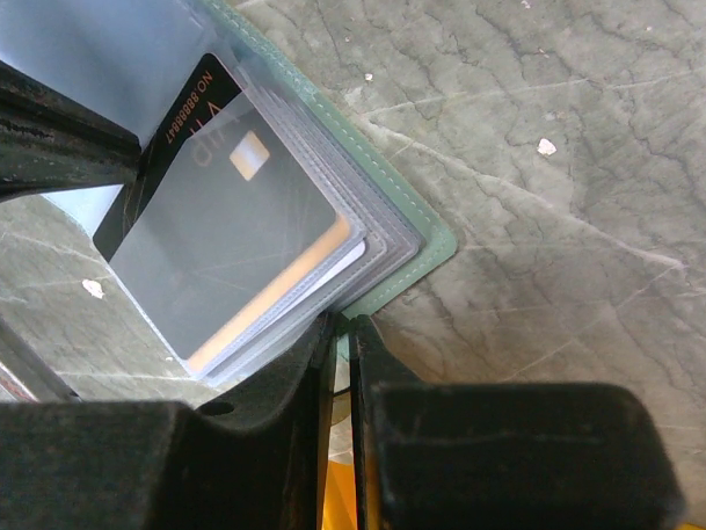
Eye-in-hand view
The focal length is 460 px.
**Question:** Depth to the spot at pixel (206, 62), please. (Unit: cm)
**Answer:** The depth is 11.9cm.

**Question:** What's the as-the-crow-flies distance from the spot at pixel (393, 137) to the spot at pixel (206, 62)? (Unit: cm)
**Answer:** It comes to 5.3cm.

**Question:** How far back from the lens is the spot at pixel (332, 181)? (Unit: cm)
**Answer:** Approximately 11.7cm.

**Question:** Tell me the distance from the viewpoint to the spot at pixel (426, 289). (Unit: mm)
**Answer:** Roughly 141mm from the viewpoint.

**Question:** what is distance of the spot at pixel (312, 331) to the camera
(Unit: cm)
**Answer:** I'd estimate 12.8cm.

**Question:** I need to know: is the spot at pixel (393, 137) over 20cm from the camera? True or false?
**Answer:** False.

